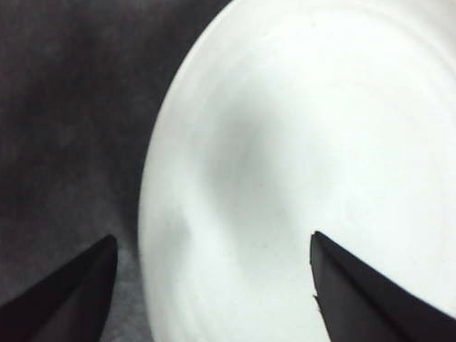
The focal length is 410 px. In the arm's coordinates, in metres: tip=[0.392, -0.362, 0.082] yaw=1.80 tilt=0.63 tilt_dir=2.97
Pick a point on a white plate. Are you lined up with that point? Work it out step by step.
White plate: pixel (331, 108)
Spot straight below the gripper: (192, 244)
Offset right in the image ~ 0.064 m
Offset up in the image ~ 0.060 m
Image right, in the arm's axes = (cos(yaw), sin(yaw)) = (cos(1.80), sin(1.80)) = (-0.227, 0.974)
Image up, in the arm's axes = (-sin(yaw), cos(yaw)) = (-0.974, -0.227)
Move = offset right * image right + offset up * image up = 0.064 * (-0.227, 0.974) + 0.060 * (-0.974, -0.227) = (-0.073, 0.049) m
New position = tip + move = (0.392, -0.362) + (-0.073, 0.049) = (0.319, -0.313) m
Distance to move = sqrt((-0.073)**2 + 0.049**2) = 0.088 m
Lined up (within 0.02 m)? 0.088 >= 0.02, so no
